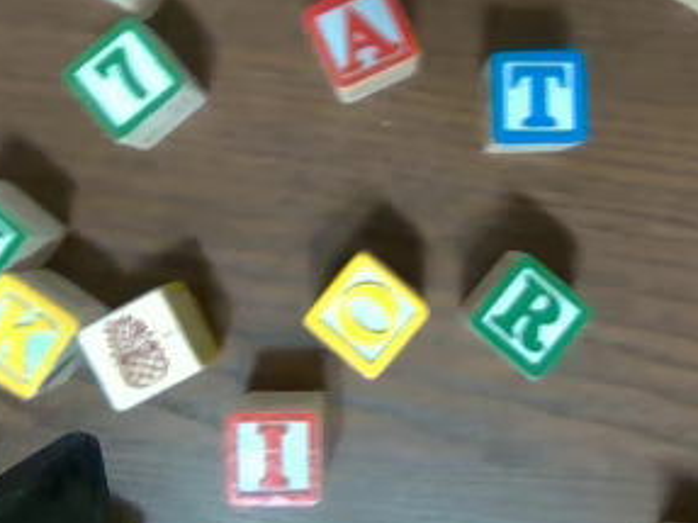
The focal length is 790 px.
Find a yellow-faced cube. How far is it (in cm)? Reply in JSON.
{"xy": [368, 317], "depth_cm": 25.1}
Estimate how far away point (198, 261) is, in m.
0.281
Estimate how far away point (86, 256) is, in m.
0.280
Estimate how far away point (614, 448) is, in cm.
28.1
